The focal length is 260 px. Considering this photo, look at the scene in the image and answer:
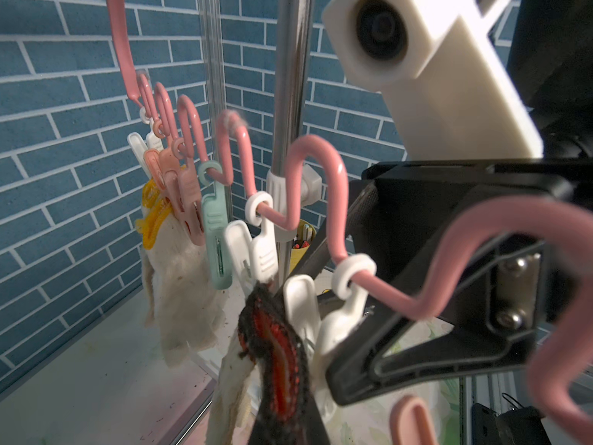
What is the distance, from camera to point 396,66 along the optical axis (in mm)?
78

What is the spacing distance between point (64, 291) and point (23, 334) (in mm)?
84

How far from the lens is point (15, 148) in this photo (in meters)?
0.356

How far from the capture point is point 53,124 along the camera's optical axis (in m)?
0.389

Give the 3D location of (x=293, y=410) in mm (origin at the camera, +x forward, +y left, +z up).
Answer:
(70, 1, -50)

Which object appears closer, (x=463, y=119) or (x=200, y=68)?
(x=463, y=119)

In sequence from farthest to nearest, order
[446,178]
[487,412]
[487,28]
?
[487,412] → [446,178] → [487,28]

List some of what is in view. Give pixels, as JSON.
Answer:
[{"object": "white clip", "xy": [329, 331]}, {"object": "cream glove", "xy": [229, 386]}]

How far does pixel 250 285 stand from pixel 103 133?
50.9 centimetres

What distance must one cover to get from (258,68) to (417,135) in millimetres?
590

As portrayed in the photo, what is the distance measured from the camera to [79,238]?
466mm

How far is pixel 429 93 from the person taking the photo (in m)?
0.094

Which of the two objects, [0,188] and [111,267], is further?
[111,267]

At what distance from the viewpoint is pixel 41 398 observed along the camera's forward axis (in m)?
0.394

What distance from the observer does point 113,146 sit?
48.2cm

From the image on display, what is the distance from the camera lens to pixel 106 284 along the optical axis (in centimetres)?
54.1

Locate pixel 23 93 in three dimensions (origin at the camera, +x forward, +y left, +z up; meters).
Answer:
(0.352, 0.380, 0.168)

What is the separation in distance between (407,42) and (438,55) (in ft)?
0.053
